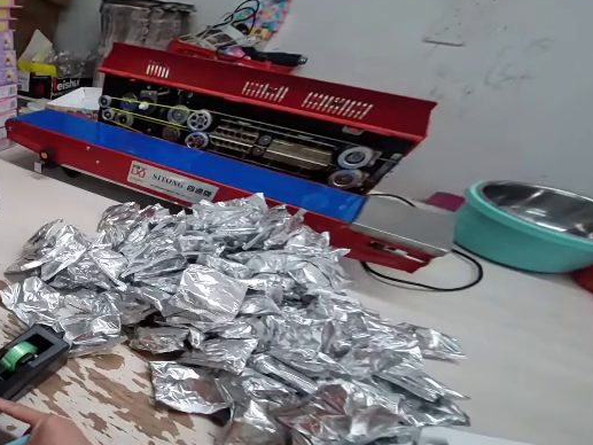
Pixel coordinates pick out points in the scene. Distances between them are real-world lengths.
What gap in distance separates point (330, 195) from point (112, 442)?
0.74 metres

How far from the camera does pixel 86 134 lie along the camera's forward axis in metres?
0.89

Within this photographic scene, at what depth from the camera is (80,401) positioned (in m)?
0.34

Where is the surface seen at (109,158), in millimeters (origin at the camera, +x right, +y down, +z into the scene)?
(-347, -201, 746)

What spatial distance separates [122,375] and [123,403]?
0.152 feet

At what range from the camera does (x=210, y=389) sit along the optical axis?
43.7cm

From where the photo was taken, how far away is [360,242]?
2.489ft

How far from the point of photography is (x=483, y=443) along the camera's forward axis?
1.654 ft

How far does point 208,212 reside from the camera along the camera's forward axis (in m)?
0.64

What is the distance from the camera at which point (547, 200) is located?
1.25 meters

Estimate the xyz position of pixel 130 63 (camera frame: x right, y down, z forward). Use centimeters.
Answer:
(-32.0, -46.2, 81.1)

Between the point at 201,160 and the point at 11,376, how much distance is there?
75.2cm

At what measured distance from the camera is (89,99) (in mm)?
1139

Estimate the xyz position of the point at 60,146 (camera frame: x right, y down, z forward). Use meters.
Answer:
(-0.475, -0.262, 0.755)

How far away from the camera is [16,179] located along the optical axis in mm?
713
